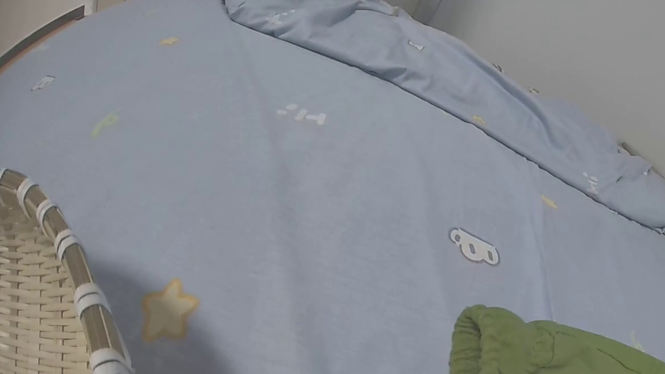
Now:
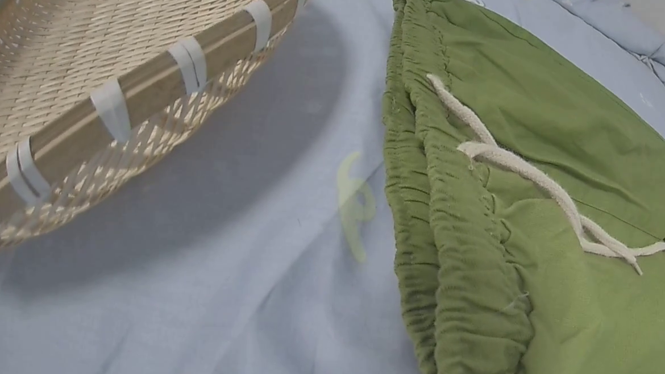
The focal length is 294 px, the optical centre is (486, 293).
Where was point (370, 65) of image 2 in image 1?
out of view
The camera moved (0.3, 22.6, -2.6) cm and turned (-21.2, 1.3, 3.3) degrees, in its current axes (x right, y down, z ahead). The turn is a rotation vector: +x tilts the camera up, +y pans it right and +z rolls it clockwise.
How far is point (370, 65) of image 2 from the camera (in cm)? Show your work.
Same point in image 1: out of view, so can't triangulate
Depth ≈ 16.0 cm
